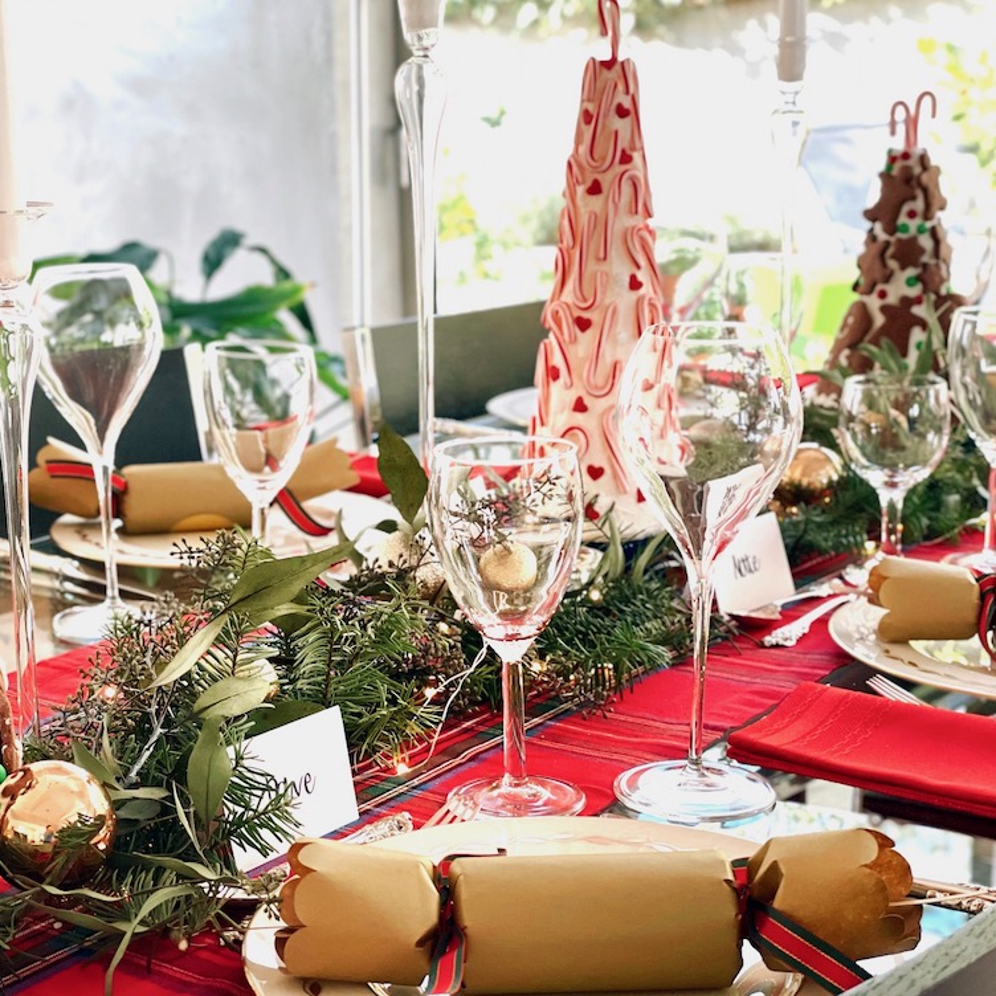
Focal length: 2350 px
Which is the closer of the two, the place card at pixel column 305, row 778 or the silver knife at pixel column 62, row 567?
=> The place card.
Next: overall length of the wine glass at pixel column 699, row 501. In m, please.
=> 0.234 m.
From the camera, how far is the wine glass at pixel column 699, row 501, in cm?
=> 110.3 cm.
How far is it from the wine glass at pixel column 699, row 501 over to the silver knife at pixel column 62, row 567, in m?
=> 0.535 m.
